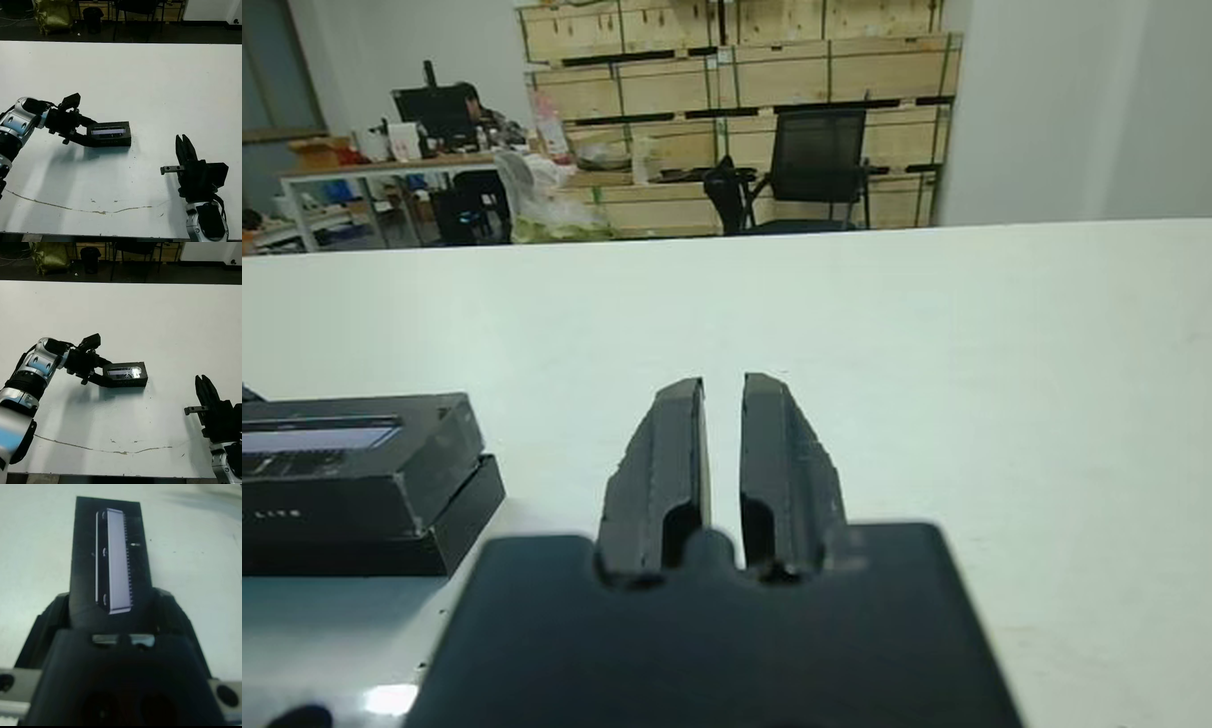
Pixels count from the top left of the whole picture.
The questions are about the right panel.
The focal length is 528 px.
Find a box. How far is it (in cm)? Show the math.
Location: (341, 539)
Endpoints: (319, 400), (319, 575)
Size in pixels = 575 − 400 = 175 px
Actual size ≈ 6.3 cm
Distance from the camera = focal length × actual size ÷ size in pixels = 528 × 6.3 ÷ 175 = 19.0 cm
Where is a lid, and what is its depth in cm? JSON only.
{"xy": [303, 455], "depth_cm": 17.1}
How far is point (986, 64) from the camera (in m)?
2.18
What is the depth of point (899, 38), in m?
2.27
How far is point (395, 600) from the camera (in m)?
0.18
